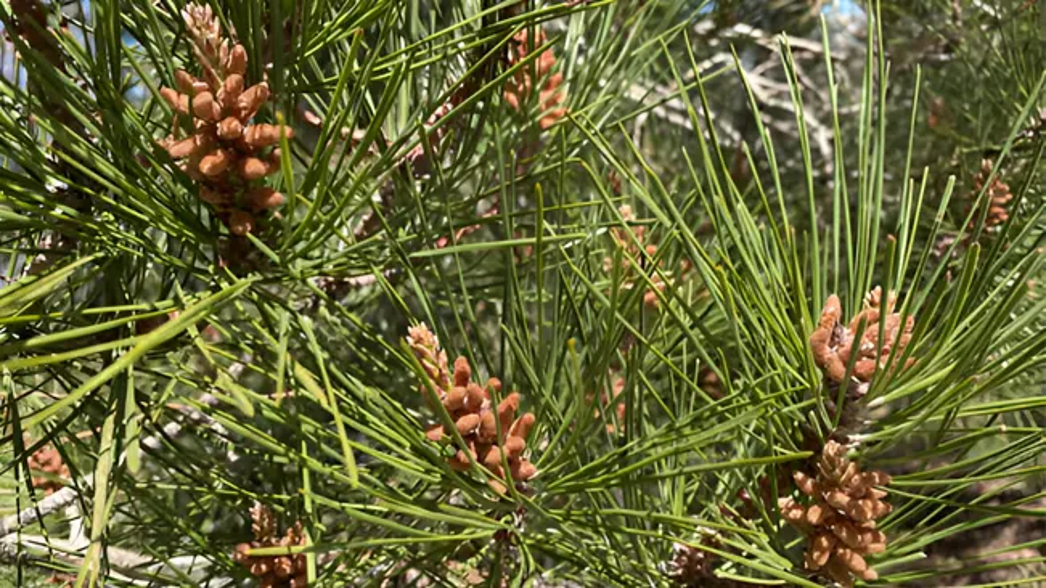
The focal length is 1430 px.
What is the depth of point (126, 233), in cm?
37.4
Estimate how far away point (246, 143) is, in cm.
36.1
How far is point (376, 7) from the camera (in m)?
0.366
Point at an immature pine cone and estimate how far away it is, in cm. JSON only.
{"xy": [476, 415], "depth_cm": 37.5}
